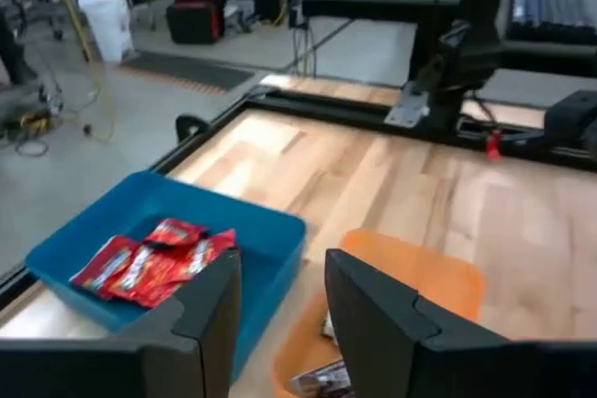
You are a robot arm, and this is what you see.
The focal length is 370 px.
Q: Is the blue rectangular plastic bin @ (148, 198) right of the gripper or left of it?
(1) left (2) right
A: 1
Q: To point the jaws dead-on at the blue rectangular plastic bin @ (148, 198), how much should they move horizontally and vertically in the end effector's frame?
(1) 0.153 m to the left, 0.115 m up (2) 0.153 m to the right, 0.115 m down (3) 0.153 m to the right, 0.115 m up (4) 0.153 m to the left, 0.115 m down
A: 4
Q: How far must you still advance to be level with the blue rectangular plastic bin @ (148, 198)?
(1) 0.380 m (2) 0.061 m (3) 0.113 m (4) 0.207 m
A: 1
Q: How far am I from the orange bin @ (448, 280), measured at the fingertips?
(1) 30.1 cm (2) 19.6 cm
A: 1
